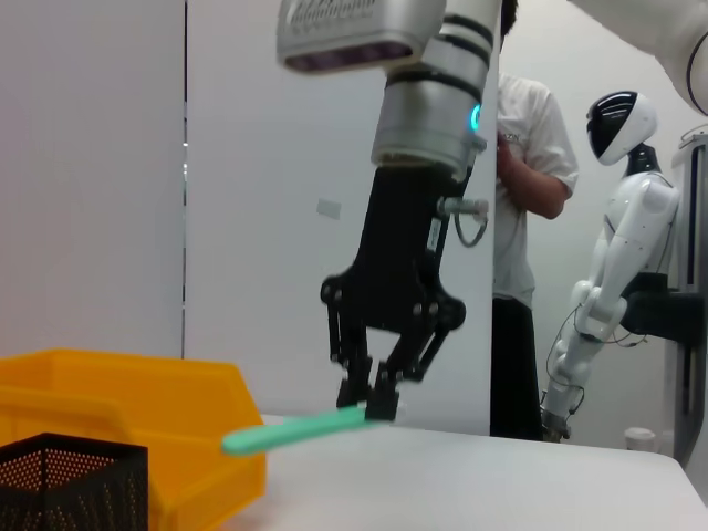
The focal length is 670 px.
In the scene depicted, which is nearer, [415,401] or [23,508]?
[23,508]

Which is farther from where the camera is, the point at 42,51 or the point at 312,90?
the point at 312,90

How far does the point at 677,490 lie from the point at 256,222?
0.55 meters

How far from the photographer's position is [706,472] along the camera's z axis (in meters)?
1.80

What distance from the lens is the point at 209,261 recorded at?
0.87m

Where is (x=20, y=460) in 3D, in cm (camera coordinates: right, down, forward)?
(-17.3, 10.3, 36.2)

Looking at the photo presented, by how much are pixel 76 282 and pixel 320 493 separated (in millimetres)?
334

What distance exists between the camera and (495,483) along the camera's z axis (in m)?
0.62

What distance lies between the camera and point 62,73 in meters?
0.68

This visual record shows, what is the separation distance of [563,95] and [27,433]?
2364mm

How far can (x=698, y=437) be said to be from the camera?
5.920 feet

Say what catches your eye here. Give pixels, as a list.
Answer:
- art knife (293, 430)

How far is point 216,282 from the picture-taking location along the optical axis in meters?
0.87

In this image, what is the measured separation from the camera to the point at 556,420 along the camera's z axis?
1.89m

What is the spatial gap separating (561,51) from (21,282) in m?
2.26

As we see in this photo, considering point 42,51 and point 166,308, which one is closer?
point 42,51

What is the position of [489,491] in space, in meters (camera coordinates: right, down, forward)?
(0.126, 0.197, 0.599)

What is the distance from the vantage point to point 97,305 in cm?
73.3
